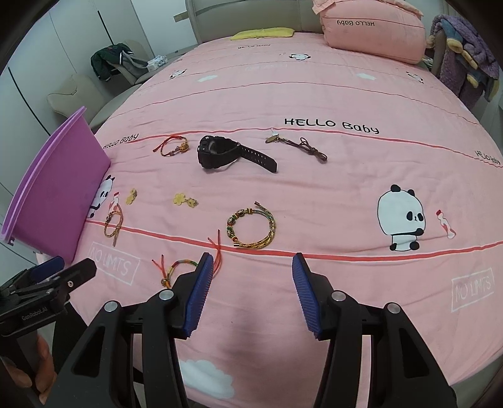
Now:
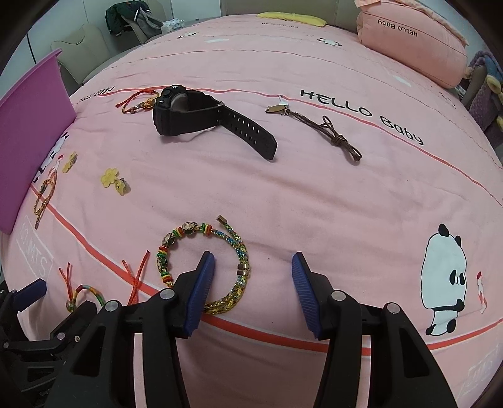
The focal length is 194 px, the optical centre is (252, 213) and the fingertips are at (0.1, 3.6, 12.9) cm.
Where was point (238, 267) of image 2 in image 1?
[269, 223]
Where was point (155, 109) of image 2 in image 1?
[199, 153]
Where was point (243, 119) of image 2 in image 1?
[254, 152]
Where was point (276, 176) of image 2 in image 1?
[280, 179]
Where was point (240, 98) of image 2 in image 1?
[247, 135]
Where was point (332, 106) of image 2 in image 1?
[306, 127]
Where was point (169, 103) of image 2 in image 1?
[208, 149]
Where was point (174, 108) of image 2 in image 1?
[212, 151]
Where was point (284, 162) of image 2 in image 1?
[283, 171]
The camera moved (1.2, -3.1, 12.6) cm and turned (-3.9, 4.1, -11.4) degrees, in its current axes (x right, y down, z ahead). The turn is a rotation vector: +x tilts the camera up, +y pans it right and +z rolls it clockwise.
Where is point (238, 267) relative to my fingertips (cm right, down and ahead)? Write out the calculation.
In image 1: (269, 223)
Lens distortion: small
With the camera's turn undone = (269, 223) rotated by (3.9, -4.1, 11.4) degrees = (254, 212)
Parallax in y = 212 - 267 = -55 px
Pixels from centre = 212 - 213 = -1 px
Depth = (focal length × move down - pixels from centre × move ahead) / parallax = (194 × (-3.1) - (-1) × 12.6) / (-55) = (-601.4 - (-12.6)) / (-55) = -588.8 / (-55) = 10.7 cm
Right of the camera = (x - centre x) × depth / focal length = (238 - 252) × 10.7 / 194 = -0.8 cm
Down from the camera = (y - centre y) × depth / focal length = (267 - 213) × 10.7 / 194 = 3.0 cm
From the fingertips = (right, down, depth) - fingertips = (-0.8, 3.0, 10.7) - (0.1, 3.6, 12.9) = (-0.9, -0.6, -2.2) cm
Would closing now pinch that exact spot? maybe
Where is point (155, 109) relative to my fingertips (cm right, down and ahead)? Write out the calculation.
In image 1: (199, 153)
Lens distortion: too large to triangulate
Estimated depth ≈ 14.6 cm
Right of the camera ≈ -9.2 cm
Down from the camera ≈ -9.9 cm
From the fingertips = (right, down, depth) - fingertips = (-9.2, -9.9, 14.6) - (0.1, 3.6, 12.9) = (-9.3, -13.5, 1.7) cm
Would closing now pinch that exact spot? no
